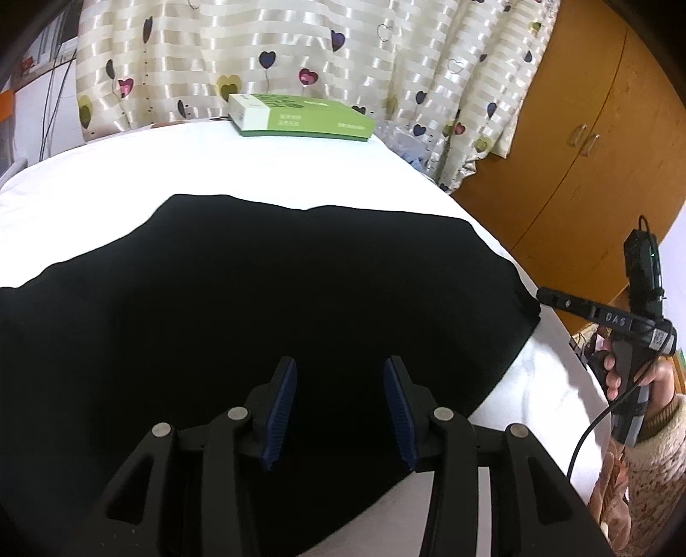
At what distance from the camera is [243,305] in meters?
0.139

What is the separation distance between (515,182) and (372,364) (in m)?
0.932

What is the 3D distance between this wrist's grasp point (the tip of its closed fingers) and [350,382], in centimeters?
1.2

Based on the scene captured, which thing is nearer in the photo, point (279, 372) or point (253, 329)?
point (279, 372)

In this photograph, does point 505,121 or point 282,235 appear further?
point 505,121

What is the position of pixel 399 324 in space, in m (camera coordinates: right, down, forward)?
(0.039, 0.019, 0.165)

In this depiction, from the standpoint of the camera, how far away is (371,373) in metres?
0.137

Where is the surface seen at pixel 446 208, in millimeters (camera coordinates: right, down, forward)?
(151, -121, 332)

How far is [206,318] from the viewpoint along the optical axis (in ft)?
0.414

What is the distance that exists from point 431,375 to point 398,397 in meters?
0.068

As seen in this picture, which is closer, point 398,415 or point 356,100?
point 398,415

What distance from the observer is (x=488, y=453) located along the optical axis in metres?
0.060

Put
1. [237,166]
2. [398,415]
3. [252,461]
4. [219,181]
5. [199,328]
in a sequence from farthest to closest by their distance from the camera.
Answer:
[237,166] → [219,181] → [199,328] → [398,415] → [252,461]

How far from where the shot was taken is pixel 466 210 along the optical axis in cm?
90.7

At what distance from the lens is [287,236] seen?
0.183 m

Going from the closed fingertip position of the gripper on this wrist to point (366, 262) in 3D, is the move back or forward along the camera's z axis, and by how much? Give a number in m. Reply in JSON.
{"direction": "forward", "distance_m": 0.063}

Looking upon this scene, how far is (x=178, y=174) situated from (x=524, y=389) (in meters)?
0.379

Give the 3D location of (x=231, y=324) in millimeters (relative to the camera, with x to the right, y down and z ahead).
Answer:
(-56, 15, 130)

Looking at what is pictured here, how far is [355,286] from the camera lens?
0.570ft

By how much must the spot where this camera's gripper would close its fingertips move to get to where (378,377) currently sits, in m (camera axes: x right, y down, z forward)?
(0.022, 0.010, 0.007)

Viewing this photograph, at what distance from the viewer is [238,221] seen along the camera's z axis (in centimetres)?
17.4

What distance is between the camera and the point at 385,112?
0.621m

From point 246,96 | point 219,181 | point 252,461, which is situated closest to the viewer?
point 252,461

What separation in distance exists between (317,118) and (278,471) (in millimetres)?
435

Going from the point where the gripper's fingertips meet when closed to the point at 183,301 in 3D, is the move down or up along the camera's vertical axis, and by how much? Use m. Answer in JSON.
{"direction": "up", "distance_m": 0.031}

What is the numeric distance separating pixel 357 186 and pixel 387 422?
25.4cm

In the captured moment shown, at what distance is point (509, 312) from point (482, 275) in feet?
0.155
